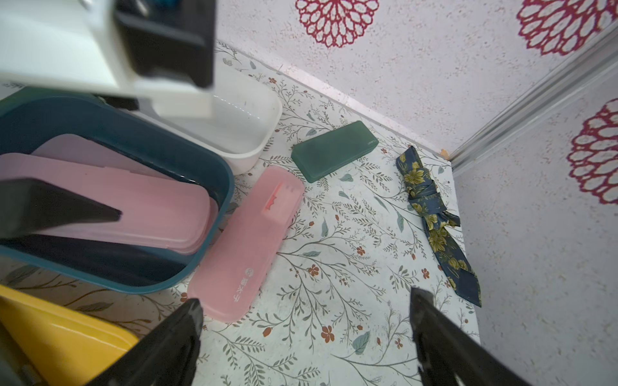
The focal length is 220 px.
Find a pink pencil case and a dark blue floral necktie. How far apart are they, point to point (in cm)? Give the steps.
Pink pencil case: pixel (230, 274), depth ≈ 26.4 cm
Dark blue floral necktie: pixel (423, 197), depth ≈ 41.9 cm
Difference in the image plane ≈ 33.1 cm
Depth difference = 41.9 - 26.4 = 15.5 cm
Straight-line distance = sqrt(difference in the image plane^2 + depth difference^2) = sqrt(33.1^2 + 15.5^2) = 36.5 cm
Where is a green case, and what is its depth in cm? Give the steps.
Location: (324, 153)
Opposite edges: (326, 133), (343, 166)
Size in pixels = sqrt((343 - 326)^2 + (166 - 133)^2) = 37 px
True size ≈ 7.4 cm
Depth = focal length * true size / size in pixels = 220 * 7.4 / 37 = 44.0 cm
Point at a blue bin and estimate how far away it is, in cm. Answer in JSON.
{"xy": [80, 256], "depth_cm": 23.6}
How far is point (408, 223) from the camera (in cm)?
42.3
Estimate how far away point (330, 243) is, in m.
0.350
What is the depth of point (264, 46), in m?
0.532
